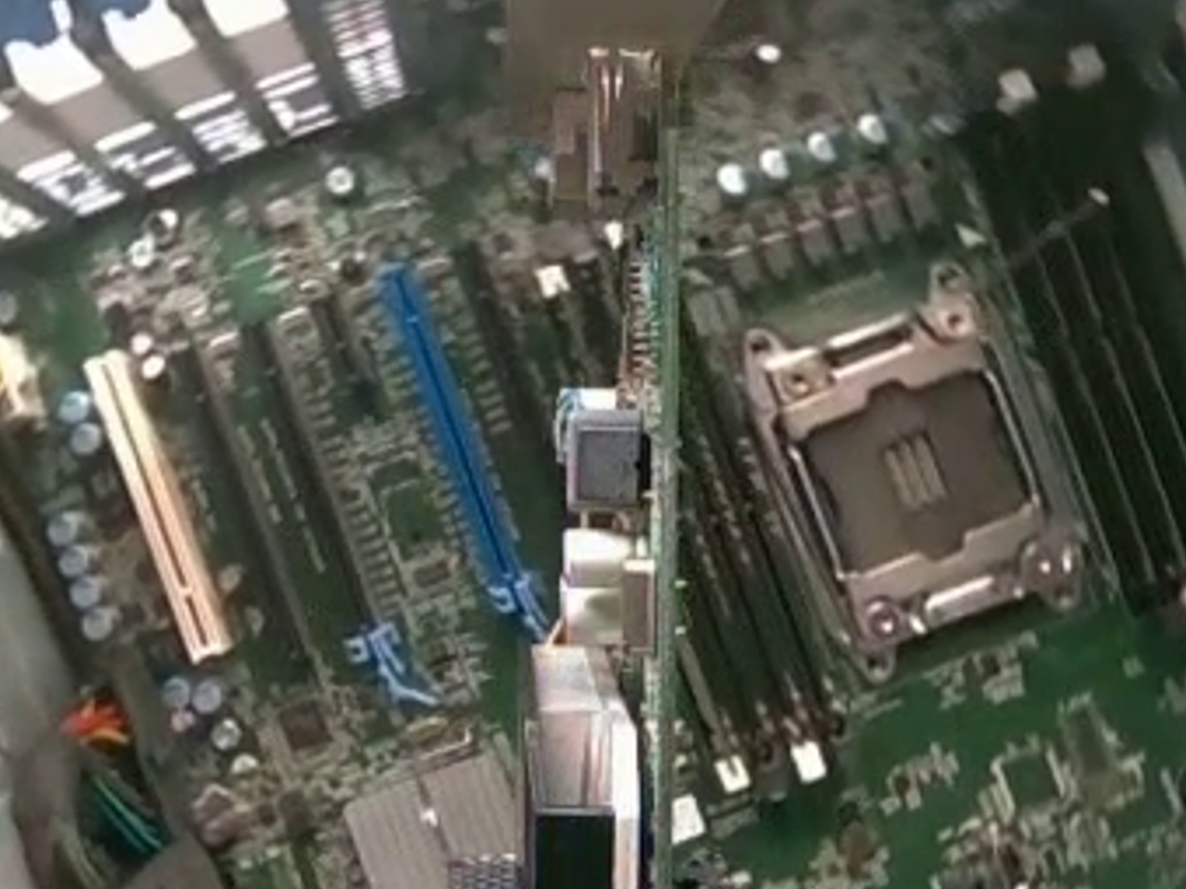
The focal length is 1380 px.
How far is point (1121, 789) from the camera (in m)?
0.382
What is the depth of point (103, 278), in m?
0.382
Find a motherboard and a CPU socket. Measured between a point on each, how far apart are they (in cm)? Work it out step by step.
Motherboard: at (1012, 715), depth ~ 38.2 cm
CPU socket: at (921, 523), depth ~ 37.9 cm
Difference in the image plane ~ 6.0 cm
Depth difference = 38.2 - 37.9 = 0.3 cm
Distance = sqrt(difference in the image plane**2 + depth difference**2) = sqrt(6.0**2 + 0.3**2) = 6.0 cm
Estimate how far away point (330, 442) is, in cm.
38.1
